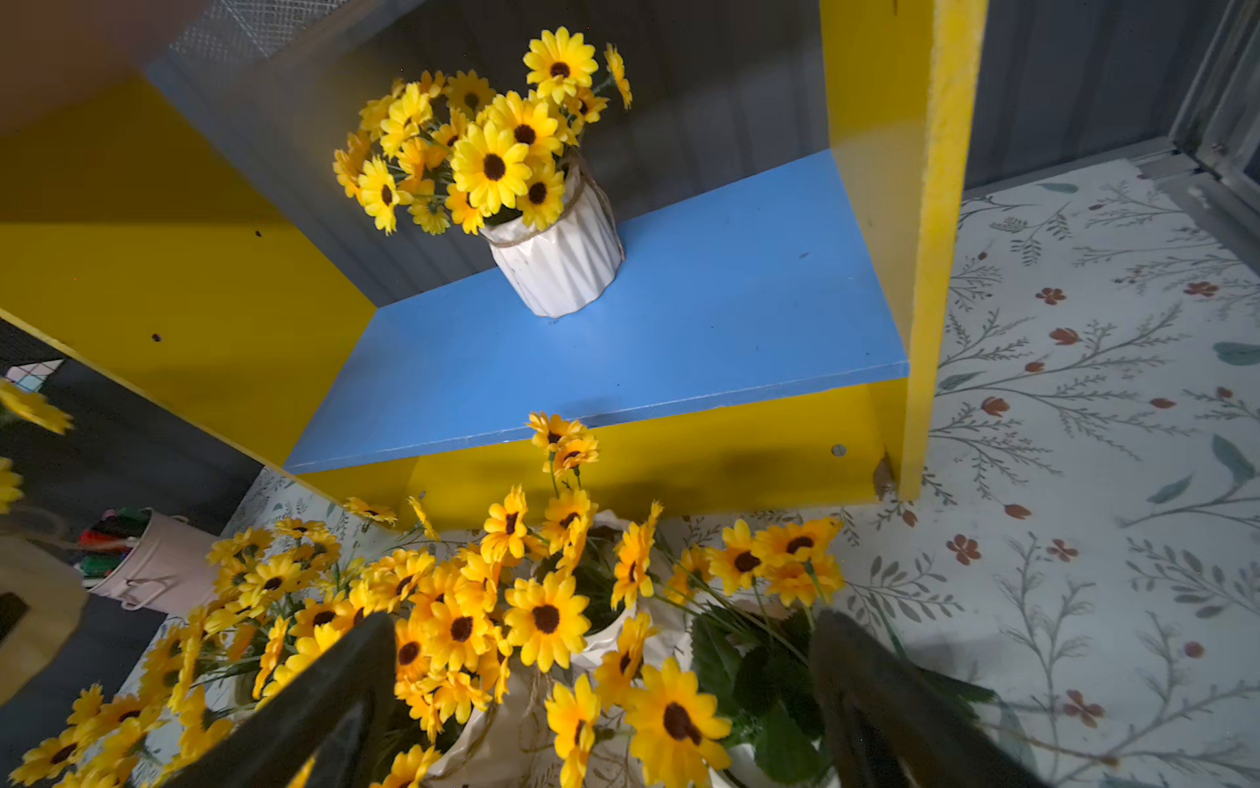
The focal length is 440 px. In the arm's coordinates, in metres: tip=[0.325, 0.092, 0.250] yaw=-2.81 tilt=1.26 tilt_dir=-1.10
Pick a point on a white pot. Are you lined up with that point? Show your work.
White pot: pixel (562, 266)
Where the gripper would land if lowered straight down: (717, 719)
Error right in the picture ≈ -0.063 m
Error up in the picture ≈ 0.250 m
Picture right, in the arm's axes = (cos(yaw), sin(yaw)) = (cos(-2.81), sin(-2.81)) = (-0.946, -0.326)
Picture up, in the arm's axes = (-sin(yaw), cos(yaw)) = (0.326, -0.946)
Move = error right × picture right + error up × picture up = -0.063 × (-0.946, -0.326) + 0.250 × (0.326, -0.946) = (0.141, -0.216) m
New position = tip + move = (0.325, 0.092) + (0.141, -0.216) = (0.466, -0.124) m
Distance to move = √(0.141² + (-0.216)²) = 0.258 m
Lined up (within 0.02 m)? 0.258 ≥ 0.02, so no
